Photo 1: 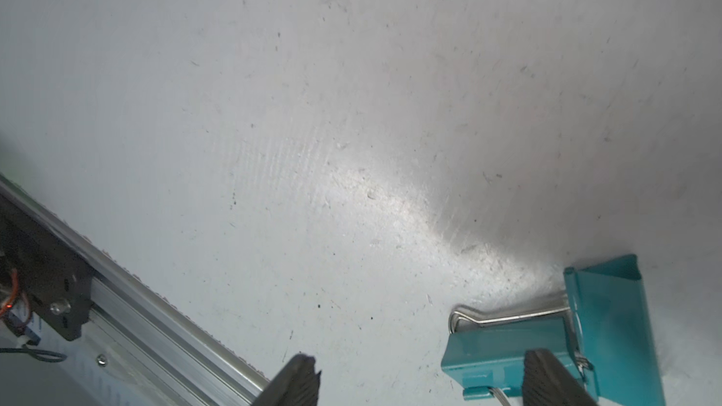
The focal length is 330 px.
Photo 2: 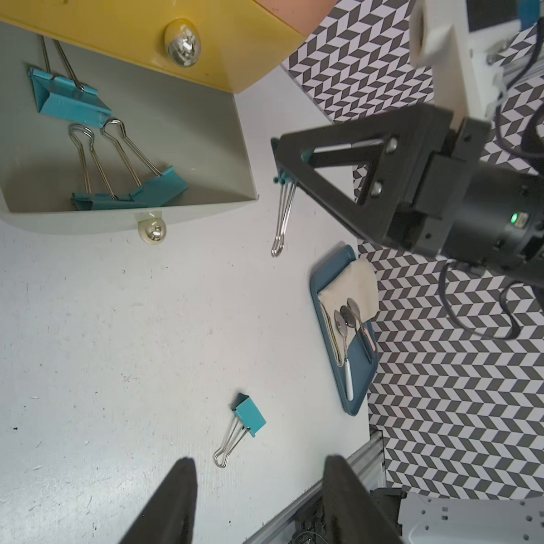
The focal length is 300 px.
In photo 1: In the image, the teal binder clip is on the right.
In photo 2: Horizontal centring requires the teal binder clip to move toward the right.
